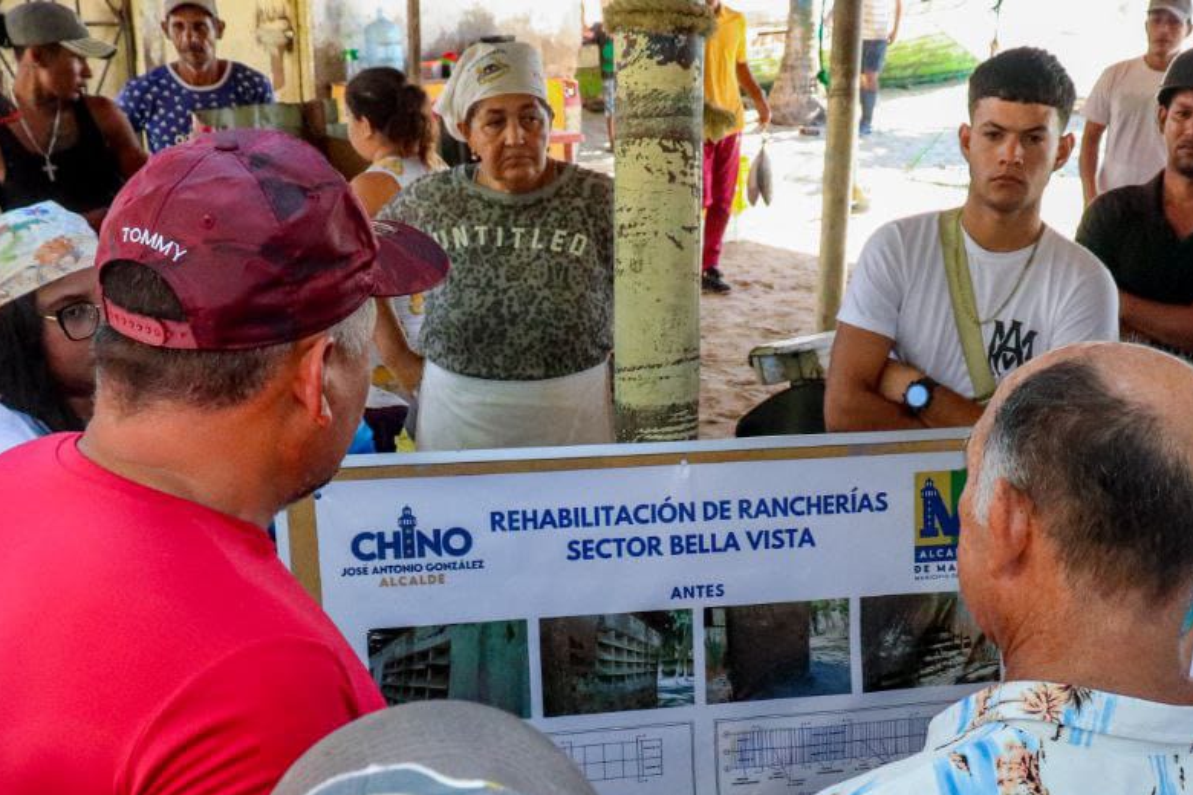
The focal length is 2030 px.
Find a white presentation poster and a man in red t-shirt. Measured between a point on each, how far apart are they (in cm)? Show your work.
White presentation poster: pixel (667, 621), depth ≈ 203.7 cm
Man in red t-shirt: pixel (141, 616), depth ≈ 131.7 cm
Difference across the image ≈ 31.3 cm
Depth difference = 203.7 − 131.7 = 72.0 cm
Distance = √(difference across the image² + depth difference²) = √(31.3² + 72.0²) = 78.5 cm
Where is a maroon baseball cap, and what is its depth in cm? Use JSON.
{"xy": [254, 243], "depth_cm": 141.9}
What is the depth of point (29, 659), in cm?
132.7
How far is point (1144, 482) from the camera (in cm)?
131.8
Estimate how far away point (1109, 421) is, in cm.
132.5
